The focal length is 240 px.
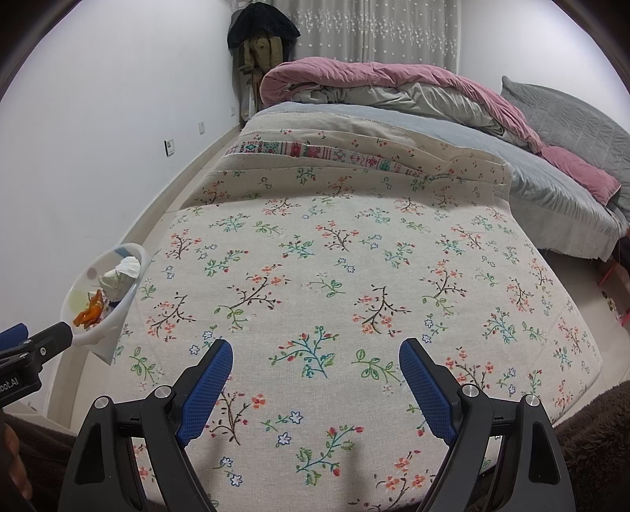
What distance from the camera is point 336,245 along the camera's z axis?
0.279 meters

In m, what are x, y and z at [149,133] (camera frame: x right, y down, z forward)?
(-0.748, -0.646, 0.754)

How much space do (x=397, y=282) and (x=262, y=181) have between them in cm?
24.4

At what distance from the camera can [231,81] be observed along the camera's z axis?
170.8 cm

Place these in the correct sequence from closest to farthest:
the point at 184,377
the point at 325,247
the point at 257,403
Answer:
the point at 184,377, the point at 257,403, the point at 325,247

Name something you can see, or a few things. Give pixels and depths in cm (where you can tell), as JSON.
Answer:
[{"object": "bin", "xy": [106, 292]}, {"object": "floral cloth", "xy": [334, 276], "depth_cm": 24.5}]

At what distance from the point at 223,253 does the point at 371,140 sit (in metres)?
0.277

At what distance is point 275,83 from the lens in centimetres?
74.6

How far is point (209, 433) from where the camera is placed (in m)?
0.135

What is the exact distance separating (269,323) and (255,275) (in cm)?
6.1

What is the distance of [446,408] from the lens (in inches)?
2.51

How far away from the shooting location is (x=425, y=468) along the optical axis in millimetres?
117

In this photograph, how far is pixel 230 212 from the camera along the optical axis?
1.084ft

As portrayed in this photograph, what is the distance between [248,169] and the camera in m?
0.327

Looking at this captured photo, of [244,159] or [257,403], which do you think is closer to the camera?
[257,403]

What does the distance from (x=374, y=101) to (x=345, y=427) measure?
1.167 metres

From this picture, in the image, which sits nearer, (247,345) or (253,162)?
(247,345)

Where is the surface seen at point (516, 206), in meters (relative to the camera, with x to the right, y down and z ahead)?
(0.475, -0.168, 0.409)
